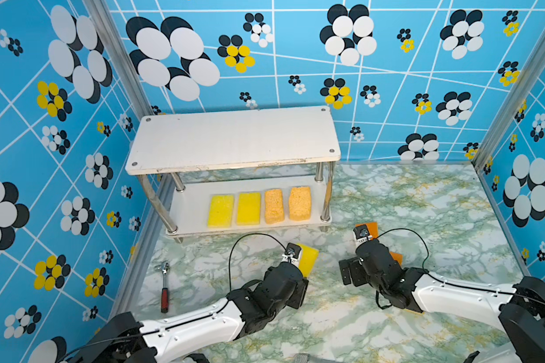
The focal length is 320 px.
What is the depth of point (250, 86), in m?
1.029
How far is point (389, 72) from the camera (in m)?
1.000
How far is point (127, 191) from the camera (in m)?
1.007
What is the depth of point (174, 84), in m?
1.013
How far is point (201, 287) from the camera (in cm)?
92.5
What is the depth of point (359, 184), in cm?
116.3
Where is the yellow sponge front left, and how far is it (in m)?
(248, 203), 1.017 m
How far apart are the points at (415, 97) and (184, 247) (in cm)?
88.8
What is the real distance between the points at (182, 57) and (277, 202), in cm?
51.0
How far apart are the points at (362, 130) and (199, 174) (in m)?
0.620
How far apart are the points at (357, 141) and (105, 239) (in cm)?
87.6
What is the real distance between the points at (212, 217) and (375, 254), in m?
0.526
